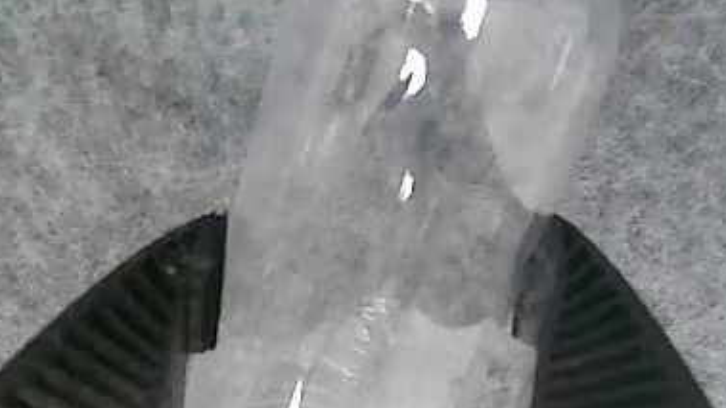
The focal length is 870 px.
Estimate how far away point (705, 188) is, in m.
0.15
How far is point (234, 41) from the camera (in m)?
0.13
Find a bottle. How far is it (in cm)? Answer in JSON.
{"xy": [449, 37], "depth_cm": 12.2}
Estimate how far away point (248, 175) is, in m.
0.13
